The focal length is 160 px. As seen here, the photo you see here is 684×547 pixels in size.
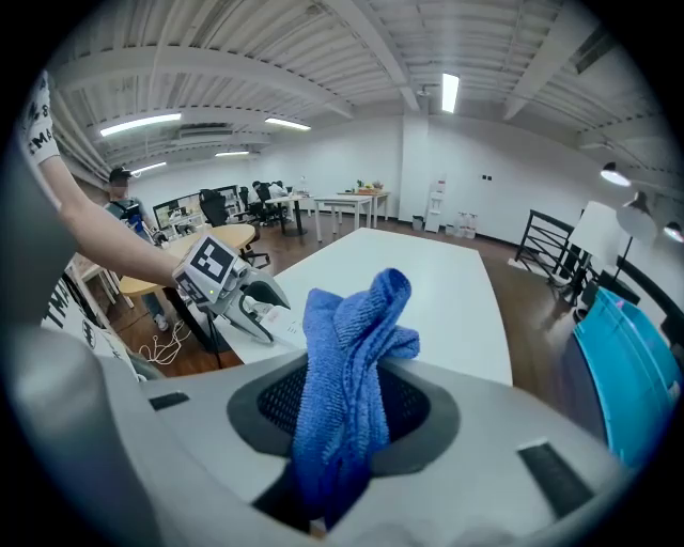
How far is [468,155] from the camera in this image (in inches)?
94.93

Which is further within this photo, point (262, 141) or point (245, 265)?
point (262, 141)

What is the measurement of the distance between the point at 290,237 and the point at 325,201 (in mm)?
1240

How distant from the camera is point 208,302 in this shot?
0.183 m

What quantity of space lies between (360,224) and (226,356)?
3.452 meters

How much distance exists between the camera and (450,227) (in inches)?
123.36

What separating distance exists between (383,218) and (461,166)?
89.39 inches

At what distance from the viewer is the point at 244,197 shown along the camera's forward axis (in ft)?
12.445

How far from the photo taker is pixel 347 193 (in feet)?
11.351

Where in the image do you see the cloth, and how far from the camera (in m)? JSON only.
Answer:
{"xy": [347, 363], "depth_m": 0.079}

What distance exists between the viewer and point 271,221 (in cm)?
433.5

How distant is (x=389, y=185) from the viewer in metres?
3.664

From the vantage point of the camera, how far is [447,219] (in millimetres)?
3257

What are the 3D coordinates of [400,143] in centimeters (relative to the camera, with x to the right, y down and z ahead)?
(132.4, -297.1, 306.0)

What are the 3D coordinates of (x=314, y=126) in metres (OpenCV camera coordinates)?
(-0.824, -4.176, 3.688)

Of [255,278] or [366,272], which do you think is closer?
[255,278]

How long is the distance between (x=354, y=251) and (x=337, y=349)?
21.08 inches
